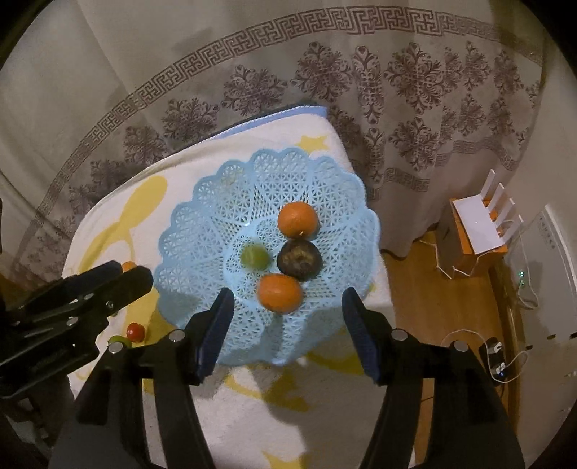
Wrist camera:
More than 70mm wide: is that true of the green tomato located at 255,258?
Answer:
No.
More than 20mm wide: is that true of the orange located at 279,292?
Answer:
Yes.
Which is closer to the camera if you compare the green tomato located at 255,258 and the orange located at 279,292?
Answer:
For the green tomato located at 255,258 versus the orange located at 279,292, closer to the camera is the orange.
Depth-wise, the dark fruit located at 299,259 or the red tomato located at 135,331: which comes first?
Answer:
For the dark fruit located at 299,259 versus the red tomato located at 135,331, closer to the camera is the dark fruit.
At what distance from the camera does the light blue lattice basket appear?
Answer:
As far as I can tell, the light blue lattice basket is 260mm from the camera.
